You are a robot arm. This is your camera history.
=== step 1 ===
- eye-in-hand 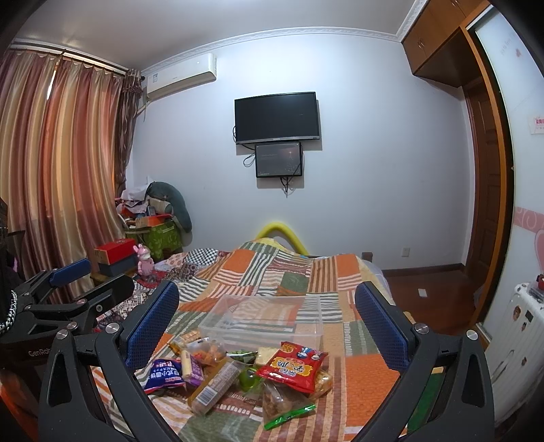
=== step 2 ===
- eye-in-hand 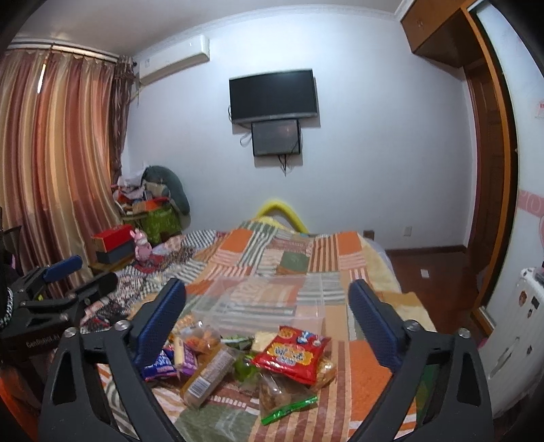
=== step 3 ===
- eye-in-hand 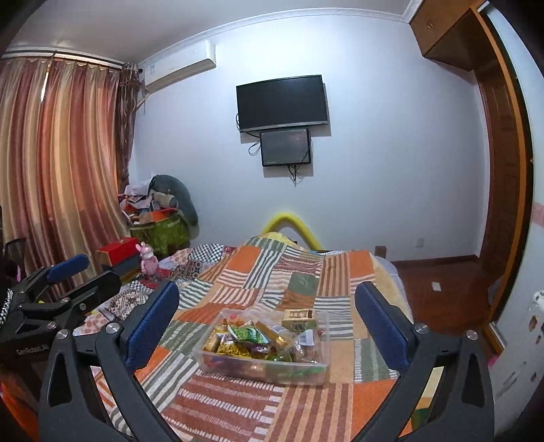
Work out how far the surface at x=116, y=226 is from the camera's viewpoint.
around 5.3 feet
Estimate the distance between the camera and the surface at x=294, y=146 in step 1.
around 5.4 feet
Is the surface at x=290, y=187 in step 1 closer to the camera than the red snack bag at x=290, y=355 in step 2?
no
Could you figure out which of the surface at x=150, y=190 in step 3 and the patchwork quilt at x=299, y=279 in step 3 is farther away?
the surface at x=150, y=190 in step 3
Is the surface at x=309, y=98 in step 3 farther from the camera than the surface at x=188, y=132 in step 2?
no
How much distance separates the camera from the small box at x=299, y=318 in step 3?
around 1.3 feet
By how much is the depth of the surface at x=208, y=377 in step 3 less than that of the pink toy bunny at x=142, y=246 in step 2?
2.6 feet
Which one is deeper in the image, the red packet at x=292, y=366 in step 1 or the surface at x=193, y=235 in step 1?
the surface at x=193, y=235 in step 1
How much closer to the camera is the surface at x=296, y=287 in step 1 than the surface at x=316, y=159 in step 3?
2.6 feet
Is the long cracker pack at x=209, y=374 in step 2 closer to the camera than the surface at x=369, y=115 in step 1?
yes
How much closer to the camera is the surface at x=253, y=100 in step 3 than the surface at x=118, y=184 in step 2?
0.8 feet
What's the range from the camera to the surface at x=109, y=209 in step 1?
around 5.2 feet
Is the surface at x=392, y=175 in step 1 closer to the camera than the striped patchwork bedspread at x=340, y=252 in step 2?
no
